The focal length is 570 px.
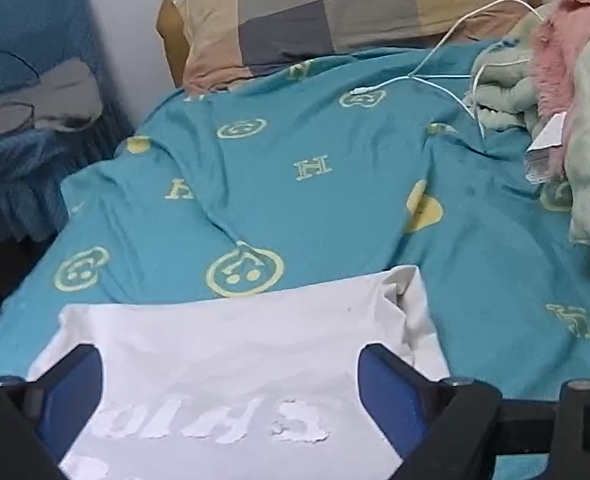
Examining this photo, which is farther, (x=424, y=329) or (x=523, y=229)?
(x=523, y=229)

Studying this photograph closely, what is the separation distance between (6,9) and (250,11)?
0.71 m

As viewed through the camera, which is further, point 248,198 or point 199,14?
point 199,14

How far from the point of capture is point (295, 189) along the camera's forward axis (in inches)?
25.35

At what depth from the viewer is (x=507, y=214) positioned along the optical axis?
54.1cm

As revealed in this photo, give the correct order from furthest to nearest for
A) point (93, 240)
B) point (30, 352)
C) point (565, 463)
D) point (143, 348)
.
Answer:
point (93, 240), point (30, 352), point (143, 348), point (565, 463)

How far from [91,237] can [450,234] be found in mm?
407

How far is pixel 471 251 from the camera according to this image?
48.9 cm

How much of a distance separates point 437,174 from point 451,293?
0.20 m

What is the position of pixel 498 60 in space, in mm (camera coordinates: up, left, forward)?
(247, -290, 733)

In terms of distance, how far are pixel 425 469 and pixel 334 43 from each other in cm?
99.3

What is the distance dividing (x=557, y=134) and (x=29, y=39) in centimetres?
130.0

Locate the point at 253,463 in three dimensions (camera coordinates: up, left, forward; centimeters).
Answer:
(-11.2, 1.9, 26.8)

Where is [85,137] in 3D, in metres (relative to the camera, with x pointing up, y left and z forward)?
(0.219, 0.446, 1.148)

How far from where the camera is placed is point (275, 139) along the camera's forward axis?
77.1 centimetres

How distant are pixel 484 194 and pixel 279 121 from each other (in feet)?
1.19

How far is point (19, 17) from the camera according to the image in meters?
1.27

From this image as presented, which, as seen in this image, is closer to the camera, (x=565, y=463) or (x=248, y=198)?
(x=565, y=463)

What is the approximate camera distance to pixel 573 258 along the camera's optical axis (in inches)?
19.23

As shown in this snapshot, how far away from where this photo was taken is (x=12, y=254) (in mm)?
1497

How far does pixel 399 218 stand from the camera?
52.9 cm

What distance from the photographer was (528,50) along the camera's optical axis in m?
0.70

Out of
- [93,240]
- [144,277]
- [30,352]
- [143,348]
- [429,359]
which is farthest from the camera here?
[93,240]
